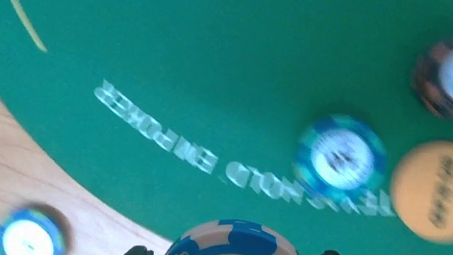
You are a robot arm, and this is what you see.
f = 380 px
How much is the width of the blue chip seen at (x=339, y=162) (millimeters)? 43
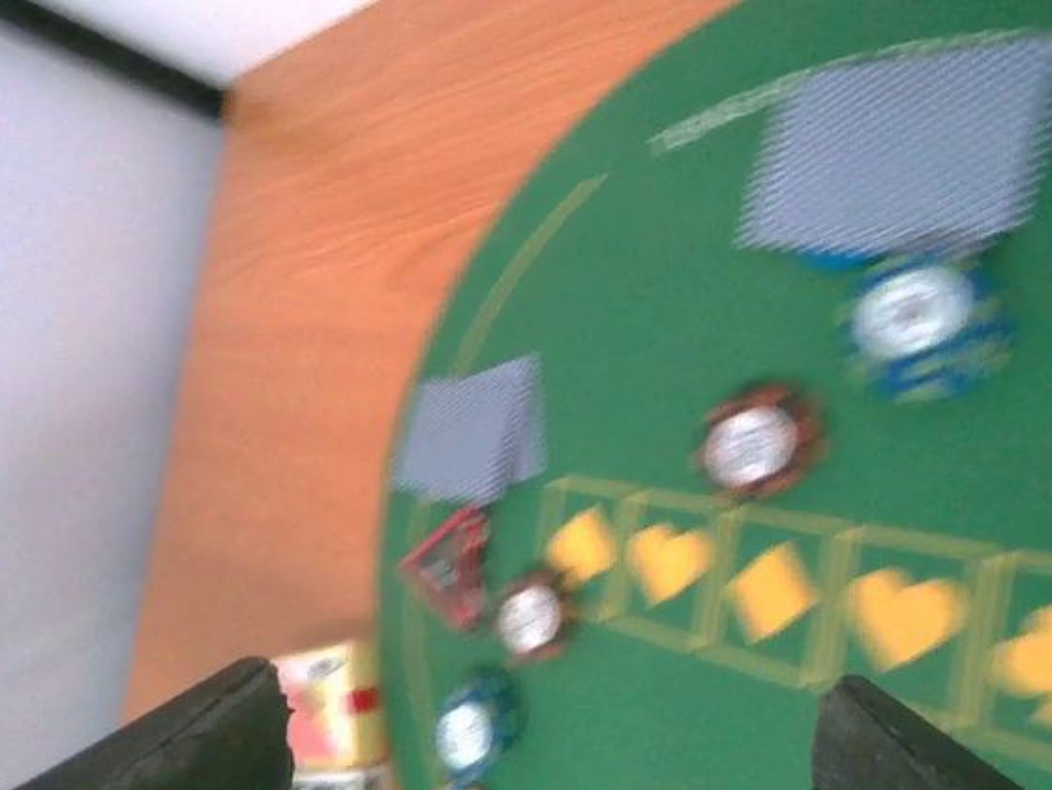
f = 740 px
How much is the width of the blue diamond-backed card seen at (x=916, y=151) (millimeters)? 101
